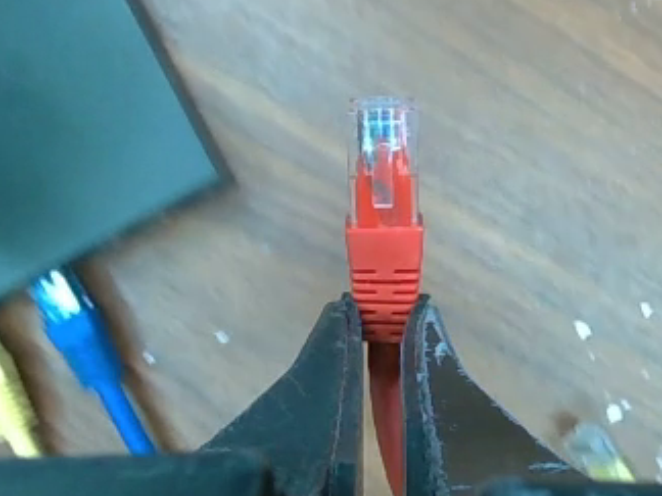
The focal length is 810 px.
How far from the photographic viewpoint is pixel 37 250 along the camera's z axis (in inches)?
8.57

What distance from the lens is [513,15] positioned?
233 mm

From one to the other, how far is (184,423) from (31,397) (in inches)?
1.81

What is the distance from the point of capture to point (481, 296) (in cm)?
23.3

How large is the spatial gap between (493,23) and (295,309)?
0.102 m

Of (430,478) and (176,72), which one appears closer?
(430,478)

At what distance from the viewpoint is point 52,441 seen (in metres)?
0.243

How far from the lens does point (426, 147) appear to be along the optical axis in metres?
0.234

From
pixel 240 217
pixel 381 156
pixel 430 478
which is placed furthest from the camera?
pixel 240 217

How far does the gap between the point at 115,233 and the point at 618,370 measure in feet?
0.479

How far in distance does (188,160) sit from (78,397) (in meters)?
0.081

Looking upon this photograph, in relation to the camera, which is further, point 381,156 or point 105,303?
point 105,303

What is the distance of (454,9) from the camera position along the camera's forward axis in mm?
234

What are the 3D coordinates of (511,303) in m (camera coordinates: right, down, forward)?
(0.053, 0.016, 0.232)

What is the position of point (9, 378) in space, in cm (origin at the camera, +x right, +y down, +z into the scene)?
(-8.9, 3.6, 23.1)

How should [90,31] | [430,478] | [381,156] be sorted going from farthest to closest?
[90,31] > [381,156] > [430,478]

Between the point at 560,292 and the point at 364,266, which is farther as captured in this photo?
the point at 560,292

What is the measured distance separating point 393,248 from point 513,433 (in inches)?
2.00

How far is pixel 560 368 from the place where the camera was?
23.0cm

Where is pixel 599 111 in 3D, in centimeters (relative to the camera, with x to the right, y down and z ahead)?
(7.9, -4.0, 23.0)

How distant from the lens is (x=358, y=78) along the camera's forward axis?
0.236m

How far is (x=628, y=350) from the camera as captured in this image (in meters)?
0.229

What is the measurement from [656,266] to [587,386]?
1.60 inches
